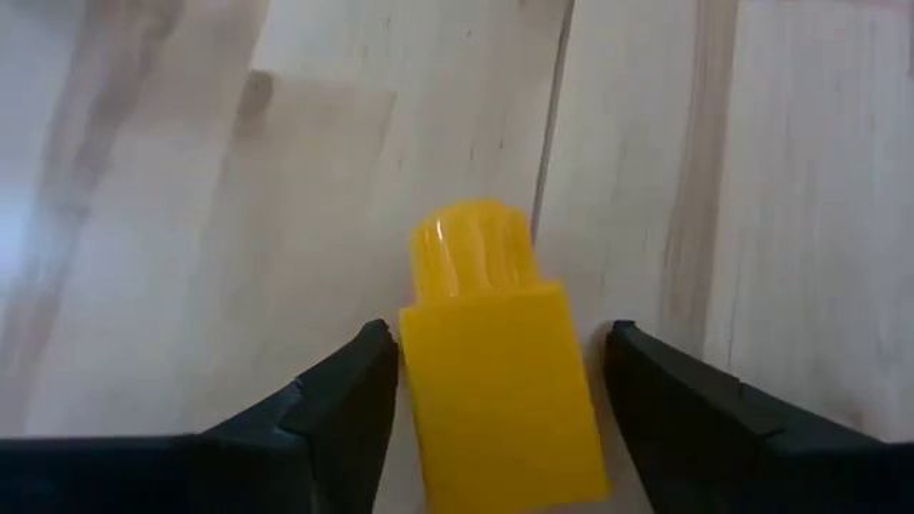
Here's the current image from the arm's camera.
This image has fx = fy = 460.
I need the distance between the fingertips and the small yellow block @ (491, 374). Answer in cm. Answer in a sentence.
The fingertips are 3.1 cm from the small yellow block @ (491, 374).
